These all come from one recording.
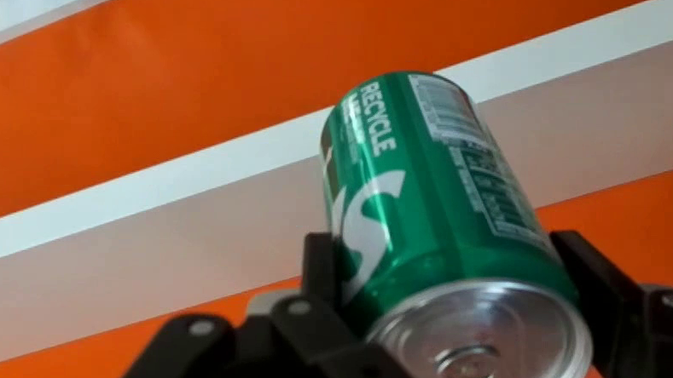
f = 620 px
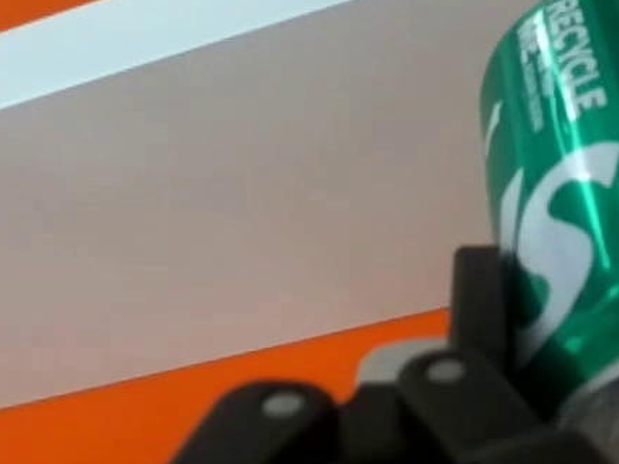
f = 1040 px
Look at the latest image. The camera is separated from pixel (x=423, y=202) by 0.34 meters.
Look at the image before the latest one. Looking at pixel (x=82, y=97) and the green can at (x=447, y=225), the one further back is pixel (x=82, y=97).
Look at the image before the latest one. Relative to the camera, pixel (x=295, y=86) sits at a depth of 0.63 meters.
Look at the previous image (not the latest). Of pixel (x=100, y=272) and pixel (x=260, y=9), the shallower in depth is pixel (x=100, y=272).
